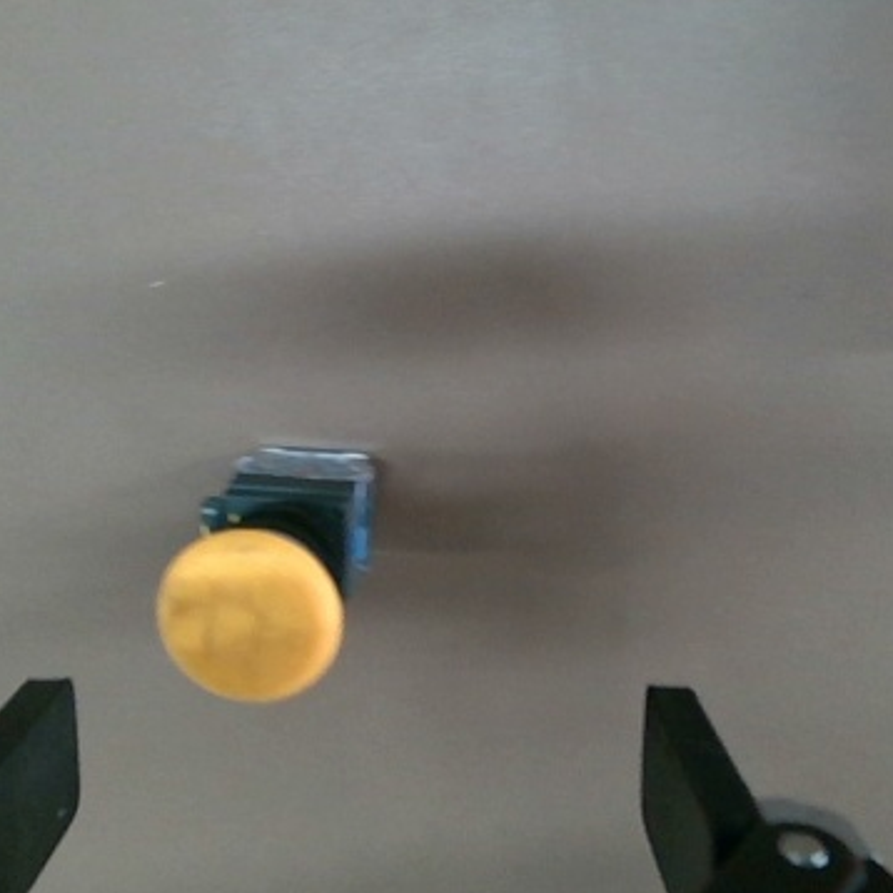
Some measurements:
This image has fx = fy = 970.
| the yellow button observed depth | 0.199 meters |
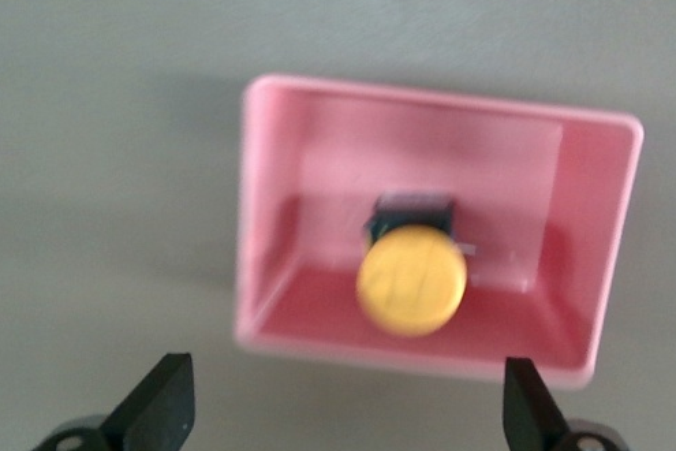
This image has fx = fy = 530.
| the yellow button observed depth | 0.199 meters |
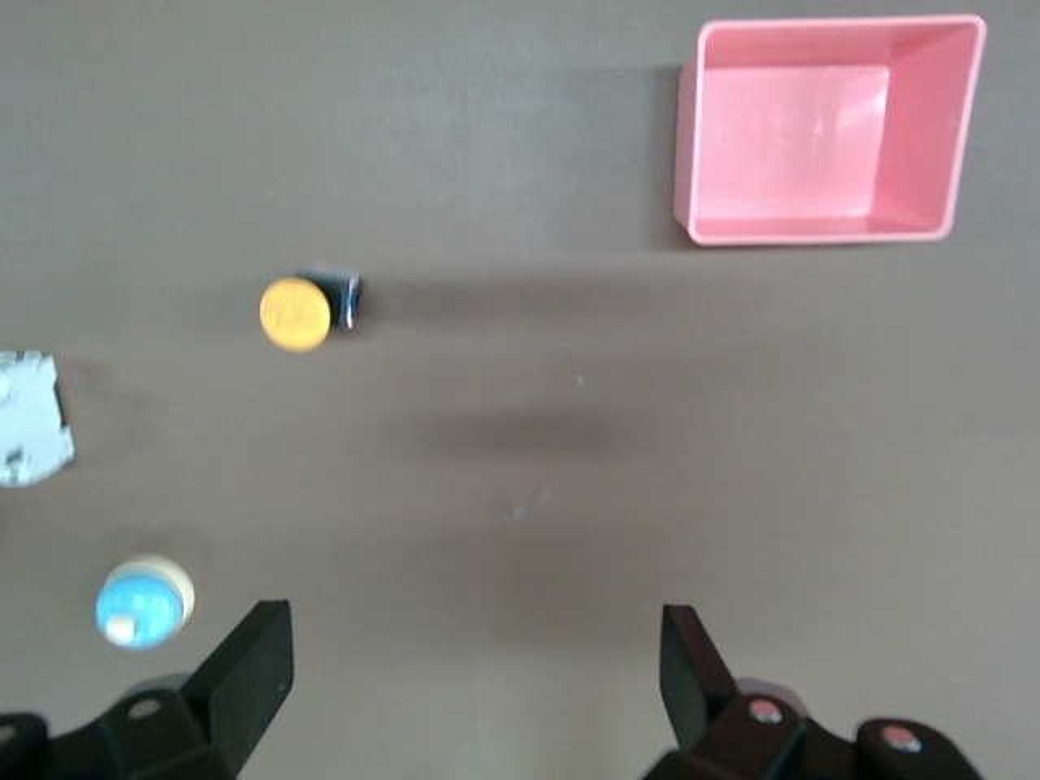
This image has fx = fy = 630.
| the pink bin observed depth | 0.393 meters |
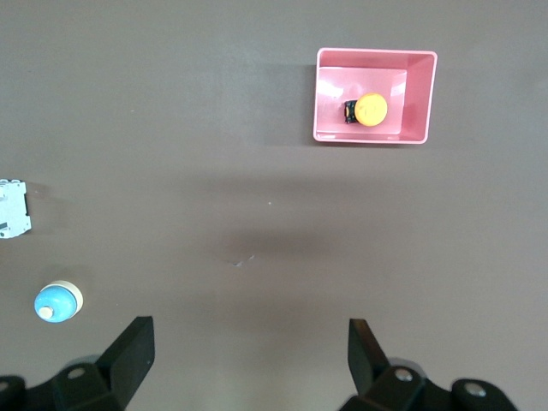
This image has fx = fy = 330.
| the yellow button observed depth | 0.403 meters |
